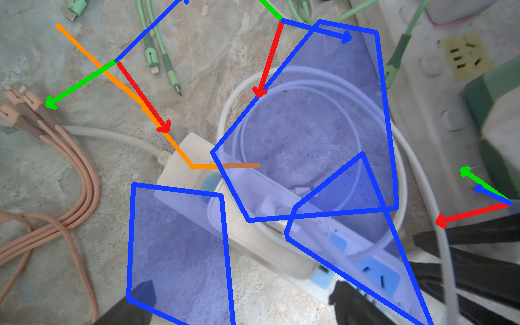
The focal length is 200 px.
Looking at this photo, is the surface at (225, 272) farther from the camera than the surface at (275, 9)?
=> no
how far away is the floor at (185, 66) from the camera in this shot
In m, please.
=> 0.181 m
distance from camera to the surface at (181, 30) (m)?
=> 0.187 m
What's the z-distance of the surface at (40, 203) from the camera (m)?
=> 0.145 m
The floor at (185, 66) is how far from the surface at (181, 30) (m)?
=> 0.034 m
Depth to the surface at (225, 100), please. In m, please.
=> 0.179 m
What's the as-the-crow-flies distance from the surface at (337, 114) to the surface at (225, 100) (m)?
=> 0.103 m
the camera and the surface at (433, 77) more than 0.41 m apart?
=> no
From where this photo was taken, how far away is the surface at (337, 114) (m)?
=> 0.189 m
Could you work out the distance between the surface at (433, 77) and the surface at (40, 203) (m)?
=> 0.326 m
